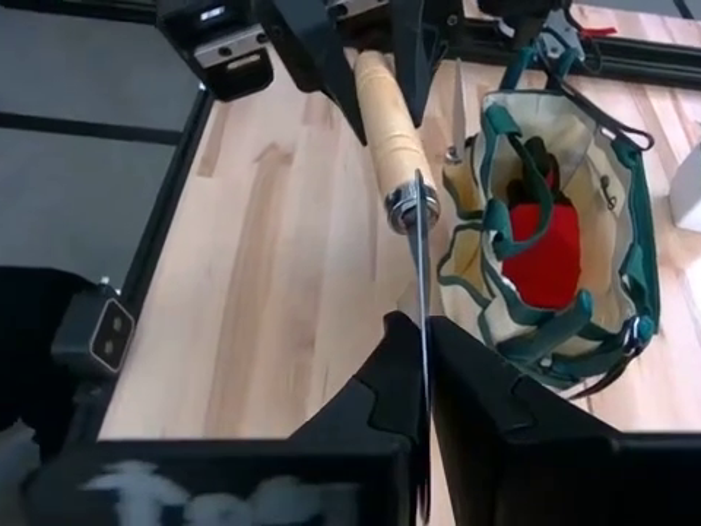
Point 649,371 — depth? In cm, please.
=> It's 38.8 cm away.
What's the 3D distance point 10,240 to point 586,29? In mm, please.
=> The distance is about 1503 mm.
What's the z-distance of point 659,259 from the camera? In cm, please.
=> The depth is 45.3 cm.
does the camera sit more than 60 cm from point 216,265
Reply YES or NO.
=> NO.
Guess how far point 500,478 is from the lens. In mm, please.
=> Point 500,478 sits about 61 mm away.
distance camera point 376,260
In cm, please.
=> It's 43.5 cm away.
